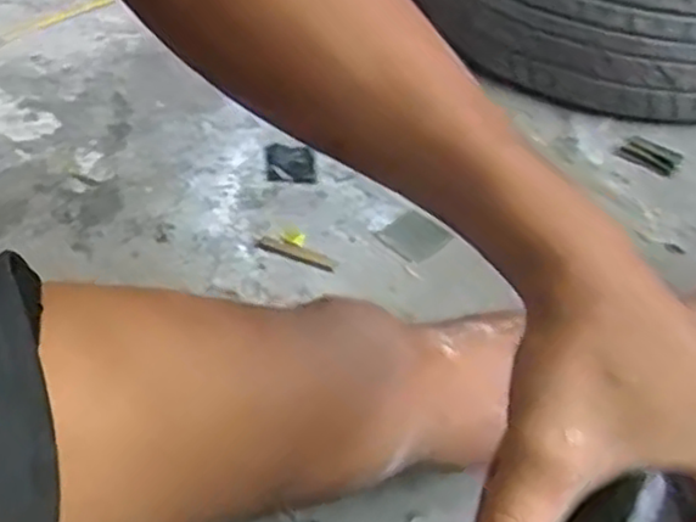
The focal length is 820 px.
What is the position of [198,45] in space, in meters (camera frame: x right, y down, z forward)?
(-0.061, -0.088, 0.323)

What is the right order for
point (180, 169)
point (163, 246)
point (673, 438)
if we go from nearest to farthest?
point (673, 438) → point (163, 246) → point (180, 169)

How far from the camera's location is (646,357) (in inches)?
11.17

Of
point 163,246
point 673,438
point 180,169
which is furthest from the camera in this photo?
point 180,169

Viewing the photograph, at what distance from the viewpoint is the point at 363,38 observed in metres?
0.300

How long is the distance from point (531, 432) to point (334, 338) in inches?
8.38

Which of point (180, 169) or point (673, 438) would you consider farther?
point (180, 169)

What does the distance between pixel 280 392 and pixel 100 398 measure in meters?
0.102

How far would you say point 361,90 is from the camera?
30.4 centimetres

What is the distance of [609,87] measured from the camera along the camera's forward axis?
109.5 cm

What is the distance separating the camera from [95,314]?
427 millimetres

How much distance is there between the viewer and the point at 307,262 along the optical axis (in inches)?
33.08

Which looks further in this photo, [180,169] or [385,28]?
[180,169]

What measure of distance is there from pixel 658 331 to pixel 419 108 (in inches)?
4.38

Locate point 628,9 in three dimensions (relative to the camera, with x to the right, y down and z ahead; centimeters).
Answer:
(33.8, -30.9, 101.8)

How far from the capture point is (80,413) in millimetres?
419

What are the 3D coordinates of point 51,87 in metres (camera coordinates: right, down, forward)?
(-0.394, -0.231, 1.035)

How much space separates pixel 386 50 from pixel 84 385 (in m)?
0.240

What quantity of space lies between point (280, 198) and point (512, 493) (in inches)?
26.56

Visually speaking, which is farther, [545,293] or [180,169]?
[180,169]

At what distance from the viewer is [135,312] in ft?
1.440

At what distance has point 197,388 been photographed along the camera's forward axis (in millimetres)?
449

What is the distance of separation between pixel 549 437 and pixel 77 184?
0.736m
